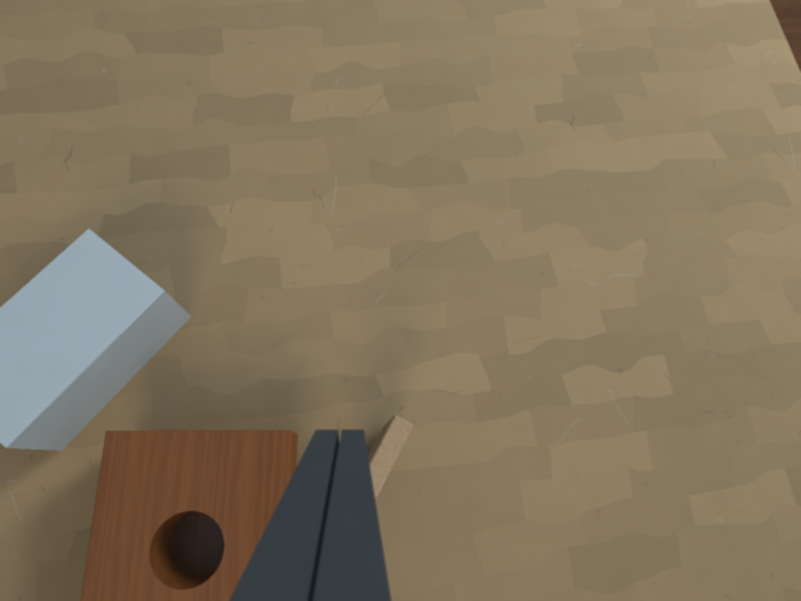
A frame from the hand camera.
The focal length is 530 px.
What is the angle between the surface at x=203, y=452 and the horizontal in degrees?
0

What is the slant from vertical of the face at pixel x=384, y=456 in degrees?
90

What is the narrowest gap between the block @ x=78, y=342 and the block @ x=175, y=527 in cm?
2.8

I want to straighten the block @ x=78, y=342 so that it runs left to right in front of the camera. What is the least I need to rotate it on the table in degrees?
52

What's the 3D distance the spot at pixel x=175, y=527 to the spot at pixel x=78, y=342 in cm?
12.3

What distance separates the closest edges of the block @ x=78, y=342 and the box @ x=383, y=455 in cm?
15.1

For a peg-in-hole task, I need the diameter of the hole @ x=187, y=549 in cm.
3.8

